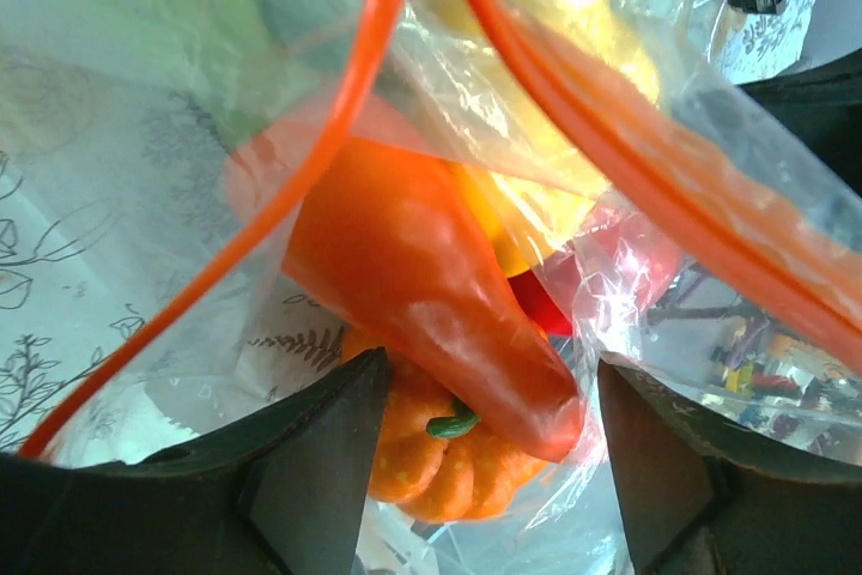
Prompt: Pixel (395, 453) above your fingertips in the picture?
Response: no

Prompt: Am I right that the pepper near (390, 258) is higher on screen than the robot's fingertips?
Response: yes

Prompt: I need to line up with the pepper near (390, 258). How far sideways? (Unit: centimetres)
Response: left 2.3 centimetres

